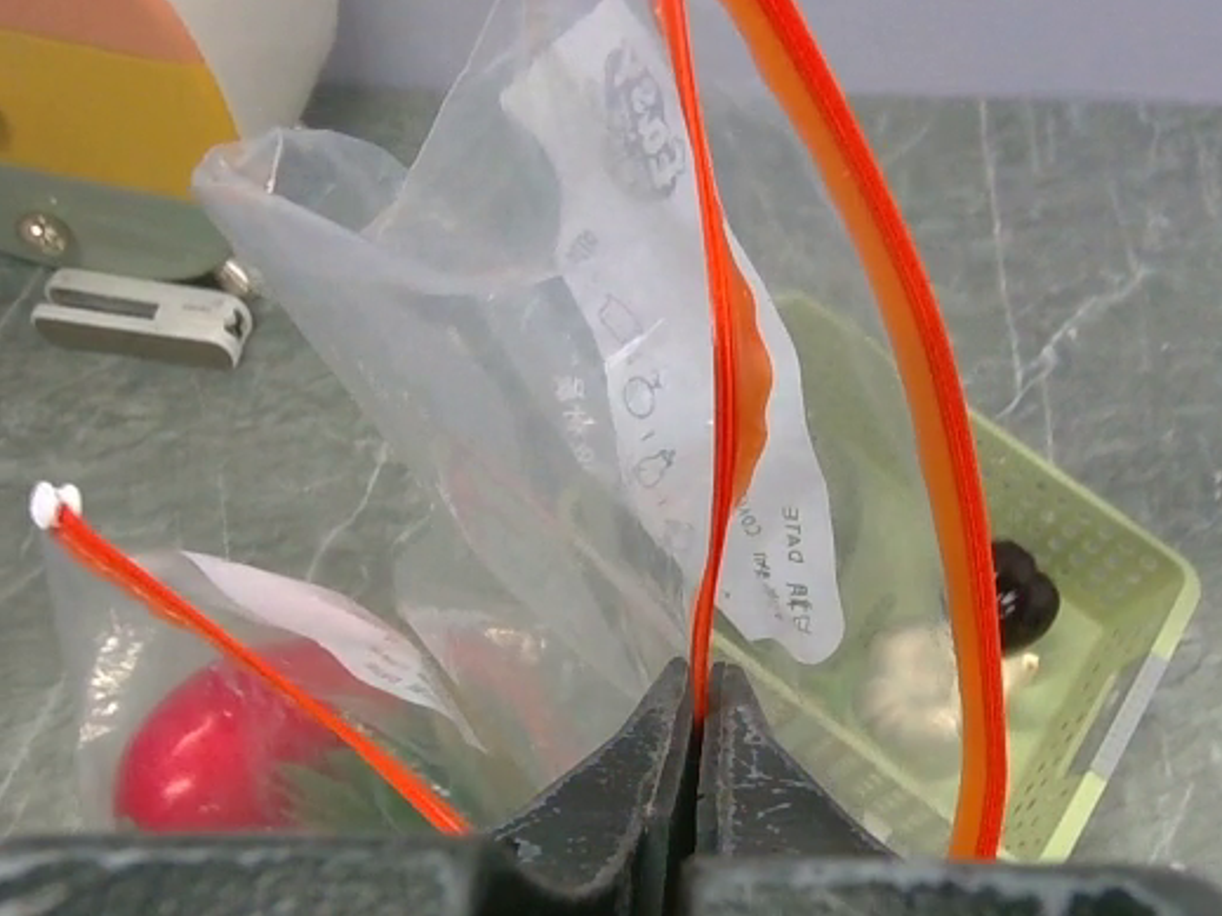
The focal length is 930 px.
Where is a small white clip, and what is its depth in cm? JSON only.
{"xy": [189, 326], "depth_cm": 51.5}
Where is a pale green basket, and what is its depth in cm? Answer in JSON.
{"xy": [1131, 592], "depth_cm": 53.5}
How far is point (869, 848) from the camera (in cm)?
7.9
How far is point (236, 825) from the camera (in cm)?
28.7
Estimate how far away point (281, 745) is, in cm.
29.8
